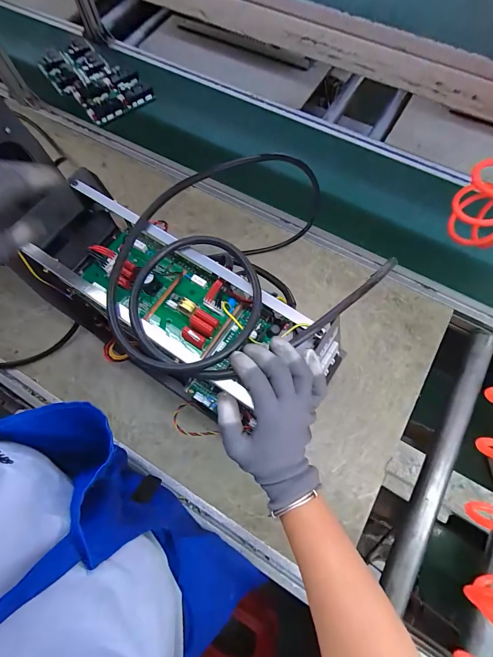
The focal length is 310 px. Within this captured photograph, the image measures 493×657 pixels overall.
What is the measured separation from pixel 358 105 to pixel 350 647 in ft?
5.08

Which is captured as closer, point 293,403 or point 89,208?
point 293,403

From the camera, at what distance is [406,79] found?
0.41 metres

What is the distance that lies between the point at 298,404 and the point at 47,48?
131.3cm

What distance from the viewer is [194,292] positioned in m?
0.43

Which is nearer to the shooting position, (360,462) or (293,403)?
(293,403)

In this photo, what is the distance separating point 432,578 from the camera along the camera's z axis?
1.12 metres

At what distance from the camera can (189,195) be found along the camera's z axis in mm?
777

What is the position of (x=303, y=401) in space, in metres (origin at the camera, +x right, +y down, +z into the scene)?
(0.058, 0.074, 0.312)

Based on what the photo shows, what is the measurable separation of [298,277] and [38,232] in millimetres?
506

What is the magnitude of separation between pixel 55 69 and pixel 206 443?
3.991 feet

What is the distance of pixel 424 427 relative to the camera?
999 millimetres

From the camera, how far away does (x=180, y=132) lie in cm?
85.6

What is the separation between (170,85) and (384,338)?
1022 mm

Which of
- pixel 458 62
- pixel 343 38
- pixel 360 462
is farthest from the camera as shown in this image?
pixel 360 462

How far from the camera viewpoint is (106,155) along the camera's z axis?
85.2 cm

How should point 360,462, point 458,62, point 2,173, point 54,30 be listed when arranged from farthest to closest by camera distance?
1. point 54,30
2. point 360,462
3. point 458,62
4. point 2,173

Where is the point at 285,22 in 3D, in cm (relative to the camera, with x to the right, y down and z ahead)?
(5.7, -44.3, 44.3)

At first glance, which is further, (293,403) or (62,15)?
(62,15)

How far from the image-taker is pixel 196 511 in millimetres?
564

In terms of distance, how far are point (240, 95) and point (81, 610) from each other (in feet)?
3.69

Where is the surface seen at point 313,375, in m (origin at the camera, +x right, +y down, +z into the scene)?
(0.072, 0.051, 0.329)

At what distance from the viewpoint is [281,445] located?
299 millimetres
